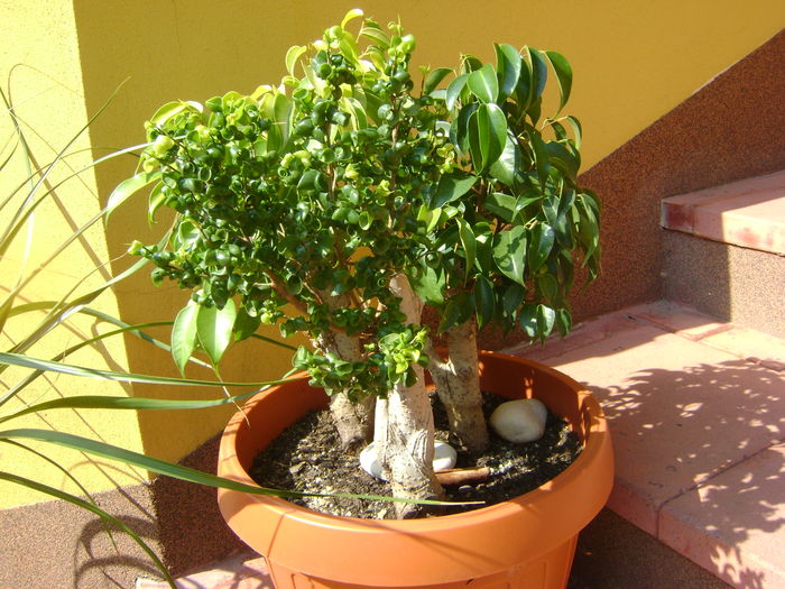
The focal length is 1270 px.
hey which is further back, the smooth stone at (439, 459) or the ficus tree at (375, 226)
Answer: Looks like the smooth stone.
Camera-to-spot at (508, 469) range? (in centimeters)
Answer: Roughly 144 cm from the viewpoint.
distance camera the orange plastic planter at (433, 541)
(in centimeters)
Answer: Close to 122 cm.
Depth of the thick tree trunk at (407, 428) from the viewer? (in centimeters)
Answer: Depth: 135 cm.
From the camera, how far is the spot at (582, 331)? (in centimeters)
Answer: Roughly 194 cm from the viewpoint.
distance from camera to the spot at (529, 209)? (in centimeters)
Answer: About 130 cm from the camera.
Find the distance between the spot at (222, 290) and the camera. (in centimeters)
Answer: Maybe 116 cm.
